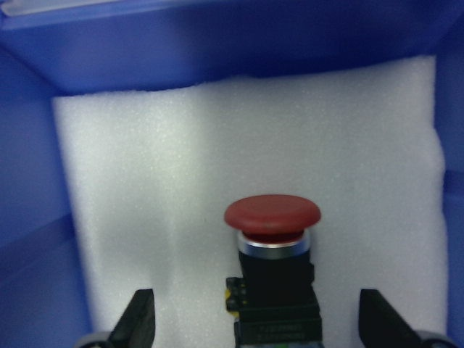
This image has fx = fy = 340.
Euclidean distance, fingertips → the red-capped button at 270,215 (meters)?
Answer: 0.056
